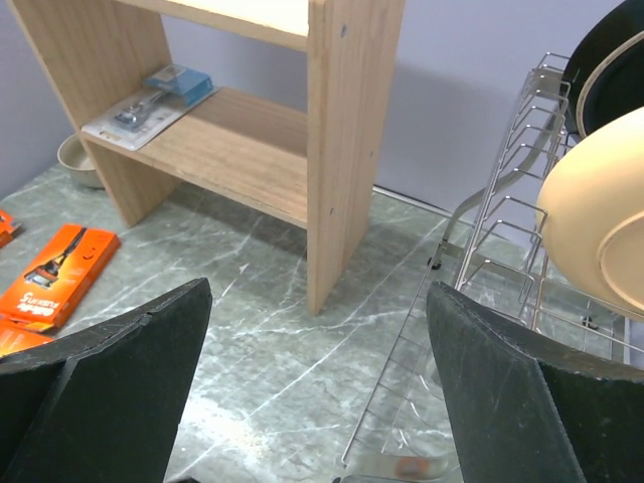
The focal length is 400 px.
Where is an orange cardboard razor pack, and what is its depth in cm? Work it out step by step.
Pixel: (38, 302)
Edge pixels: (18, 326), (102, 230)
Size in the image = √((102 - 18)² + (326 - 230)²) = 128 px
Actual size ≈ 19.2 cm
Depth = focal length × actual size / size in the image = 400 × 19.2 / 128 = 60.0 cm
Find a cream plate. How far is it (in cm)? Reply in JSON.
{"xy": [591, 196], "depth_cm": 21.1}
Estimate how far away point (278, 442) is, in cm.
50.8
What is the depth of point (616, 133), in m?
0.192
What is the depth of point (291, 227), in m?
0.745
